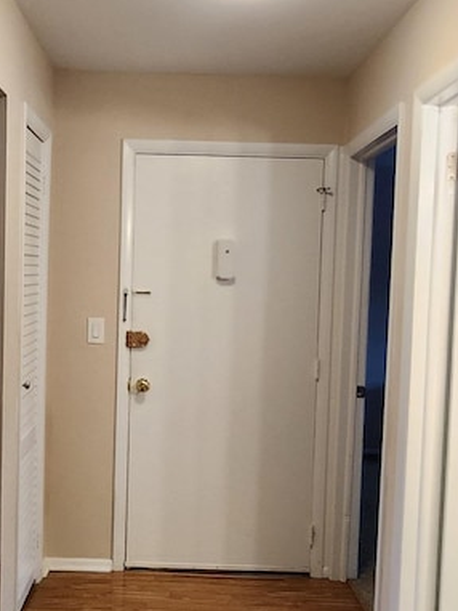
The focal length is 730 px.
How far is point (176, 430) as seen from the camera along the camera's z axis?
3336 millimetres

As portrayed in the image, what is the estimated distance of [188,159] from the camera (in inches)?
129

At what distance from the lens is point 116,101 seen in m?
3.23

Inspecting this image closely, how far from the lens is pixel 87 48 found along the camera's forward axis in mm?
2908

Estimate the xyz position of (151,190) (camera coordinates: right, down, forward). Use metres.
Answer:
(-0.36, -0.52, 3.27)

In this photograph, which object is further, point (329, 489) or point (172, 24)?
point (329, 489)

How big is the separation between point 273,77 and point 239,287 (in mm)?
946

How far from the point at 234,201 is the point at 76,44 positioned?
0.96 m

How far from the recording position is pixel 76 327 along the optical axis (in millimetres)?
3275

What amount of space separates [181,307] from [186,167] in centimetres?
63

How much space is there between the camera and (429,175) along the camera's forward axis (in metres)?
2.30

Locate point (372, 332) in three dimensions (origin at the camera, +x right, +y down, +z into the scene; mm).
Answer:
(1175, 228, 6161)

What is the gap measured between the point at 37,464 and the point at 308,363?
4.22 feet

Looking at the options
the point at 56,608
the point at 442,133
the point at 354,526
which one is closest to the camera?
the point at 442,133

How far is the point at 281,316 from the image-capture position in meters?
3.35

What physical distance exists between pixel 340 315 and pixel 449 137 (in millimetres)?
1188

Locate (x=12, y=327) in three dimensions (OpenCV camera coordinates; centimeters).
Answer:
(-75, 8, 246)

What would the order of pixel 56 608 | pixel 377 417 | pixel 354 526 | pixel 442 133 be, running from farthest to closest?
pixel 377 417 → pixel 354 526 → pixel 56 608 → pixel 442 133

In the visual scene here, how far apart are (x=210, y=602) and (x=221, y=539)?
1.16 feet

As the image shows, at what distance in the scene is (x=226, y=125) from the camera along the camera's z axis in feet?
10.8

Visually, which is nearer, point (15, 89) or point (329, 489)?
point (15, 89)

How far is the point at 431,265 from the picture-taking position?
2326 millimetres

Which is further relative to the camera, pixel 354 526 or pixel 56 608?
pixel 354 526
